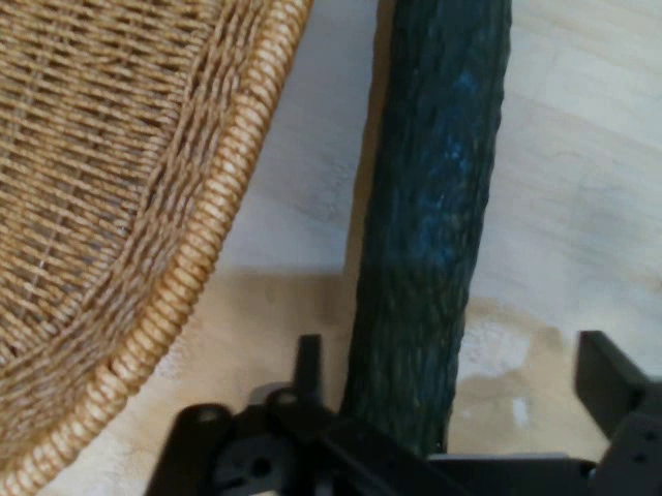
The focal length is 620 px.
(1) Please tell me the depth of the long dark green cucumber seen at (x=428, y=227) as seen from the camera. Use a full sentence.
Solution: The estimated depth of the long dark green cucumber seen at (x=428, y=227) from the camera is 186 mm.
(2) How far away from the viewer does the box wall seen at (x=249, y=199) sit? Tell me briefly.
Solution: No box wall in view, so I can't say.
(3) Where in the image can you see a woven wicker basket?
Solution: (x=113, y=208)
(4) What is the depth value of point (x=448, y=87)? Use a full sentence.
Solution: From the look of it, point (x=448, y=87) is 189 mm from the camera.
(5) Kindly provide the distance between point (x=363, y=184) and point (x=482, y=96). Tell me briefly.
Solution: As the crow flies, point (x=363, y=184) to point (x=482, y=96) is 50 mm.
